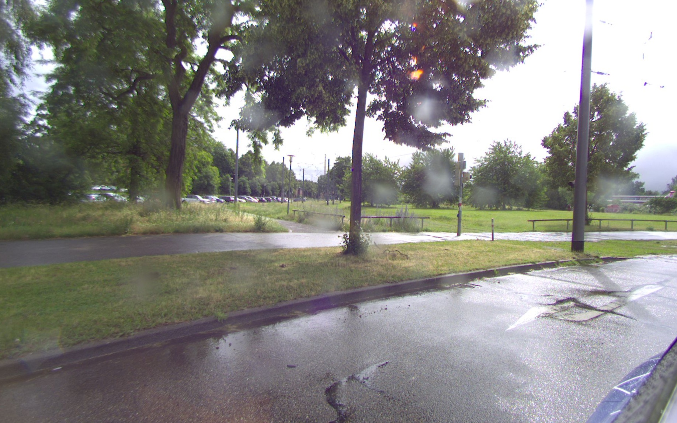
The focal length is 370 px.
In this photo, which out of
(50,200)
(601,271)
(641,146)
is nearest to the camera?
(601,271)

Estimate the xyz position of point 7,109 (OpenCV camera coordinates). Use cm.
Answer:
(-1377, -408, 1492)

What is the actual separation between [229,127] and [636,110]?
2788 cm

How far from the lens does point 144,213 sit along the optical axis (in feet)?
49.2

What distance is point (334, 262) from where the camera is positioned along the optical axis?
26.0 ft

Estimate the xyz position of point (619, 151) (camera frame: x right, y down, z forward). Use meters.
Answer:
(18.08, -3.71, 23.89)

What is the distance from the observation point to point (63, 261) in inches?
298

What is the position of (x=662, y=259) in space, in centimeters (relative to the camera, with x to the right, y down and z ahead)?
(956, 136, 1101)

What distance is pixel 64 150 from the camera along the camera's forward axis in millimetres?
19550

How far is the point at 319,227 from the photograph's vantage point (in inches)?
711

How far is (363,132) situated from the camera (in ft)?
30.1

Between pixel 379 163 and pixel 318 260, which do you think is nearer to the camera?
pixel 318 260

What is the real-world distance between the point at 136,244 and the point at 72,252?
1.60 meters

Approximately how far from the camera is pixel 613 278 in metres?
7.93

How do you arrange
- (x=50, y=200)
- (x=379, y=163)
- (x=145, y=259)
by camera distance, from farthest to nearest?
(x=379, y=163) → (x=50, y=200) → (x=145, y=259)

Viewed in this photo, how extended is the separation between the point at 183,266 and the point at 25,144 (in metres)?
17.2

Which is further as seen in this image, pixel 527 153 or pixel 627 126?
pixel 527 153

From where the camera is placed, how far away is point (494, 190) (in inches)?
1982

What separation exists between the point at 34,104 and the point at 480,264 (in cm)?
1891

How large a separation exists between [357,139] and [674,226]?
28619 mm

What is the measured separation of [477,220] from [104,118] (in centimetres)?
2537

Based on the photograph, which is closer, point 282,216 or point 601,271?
point 601,271

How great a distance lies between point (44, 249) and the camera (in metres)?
8.53
